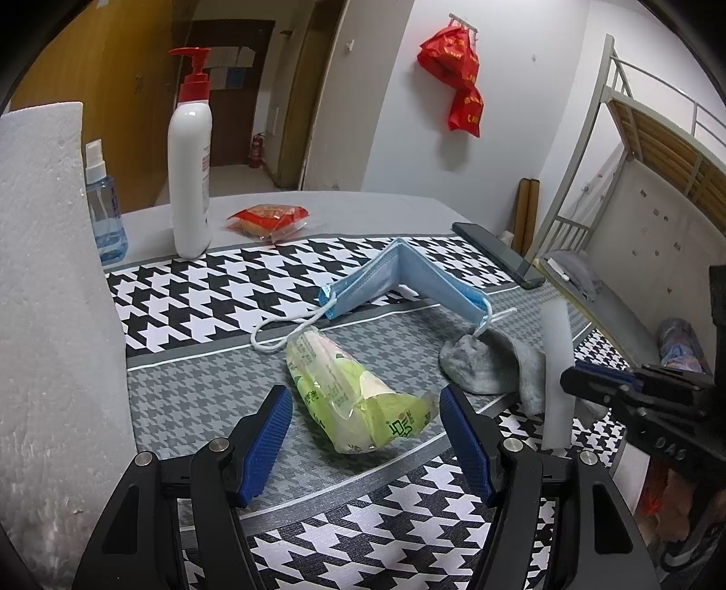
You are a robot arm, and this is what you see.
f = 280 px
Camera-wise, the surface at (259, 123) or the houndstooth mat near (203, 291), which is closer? the houndstooth mat near (203, 291)
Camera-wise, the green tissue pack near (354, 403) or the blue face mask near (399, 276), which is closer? the green tissue pack
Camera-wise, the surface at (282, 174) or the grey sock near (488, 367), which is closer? the grey sock near (488, 367)
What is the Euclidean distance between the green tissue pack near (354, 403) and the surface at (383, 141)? 132.9 cm
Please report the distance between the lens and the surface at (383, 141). 112.8 cm
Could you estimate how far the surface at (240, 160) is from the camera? 296.5 cm
